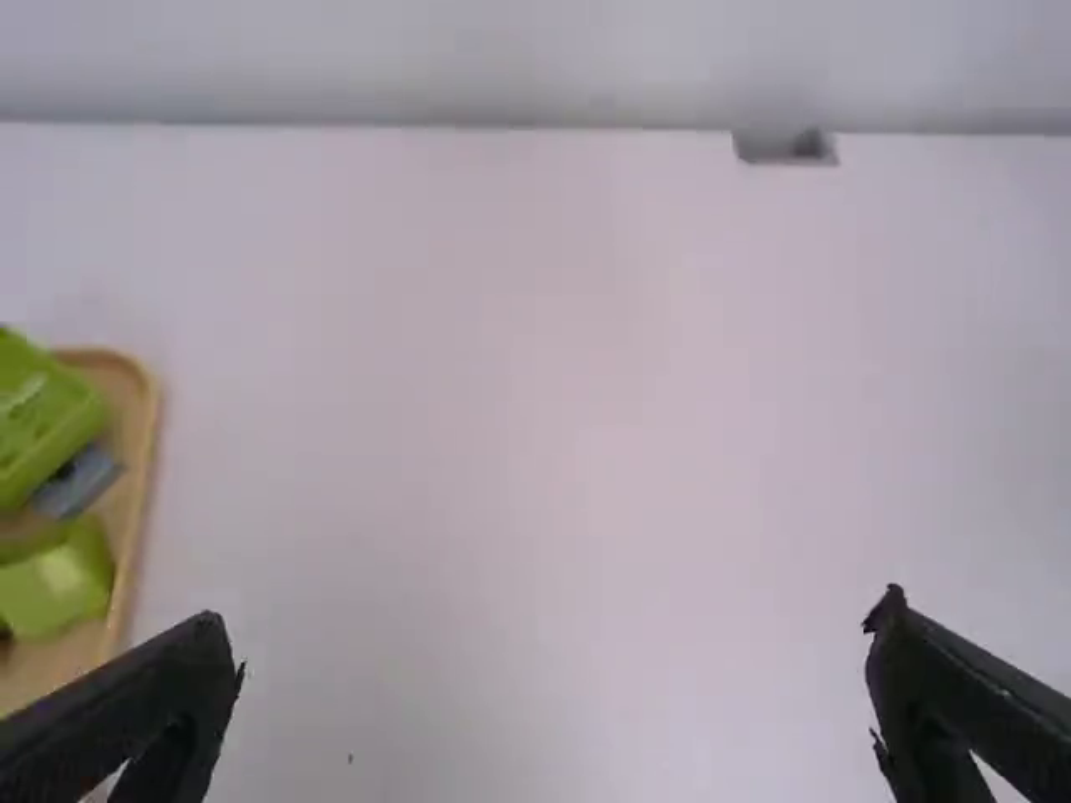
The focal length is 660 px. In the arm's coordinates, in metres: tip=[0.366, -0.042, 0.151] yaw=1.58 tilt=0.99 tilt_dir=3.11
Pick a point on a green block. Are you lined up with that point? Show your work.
Green block: at (57, 577)
Where the gripper would land if lowered vertically: (518, 737)
Error right in the picture ≈ -0.174 m
Error up in the picture ≈ 0.050 m
Picture right, in the arm's axes = (cos(yaw), sin(yaw)) = (cos(1.58), sin(1.58)) = (-0.009, 1.000)
Picture up, in the arm's axes = (-sin(yaw), cos(yaw)) = (-1.000, -0.009)
Move = error right × picture right + error up × picture up = -0.174 × (-0.009, 1.000) + 0.050 × (-1.000, -0.009) = (-0.048, -0.174) m
Goal = tip + move = (0.366, -0.042) + (-0.048, -0.174) = (0.318, -0.216) m
Distance to move = √((-0.048)² + (-0.174)²) = 0.180 m
Lined up (within 0.02 m)? 0.180 ≥ 0.02, so no
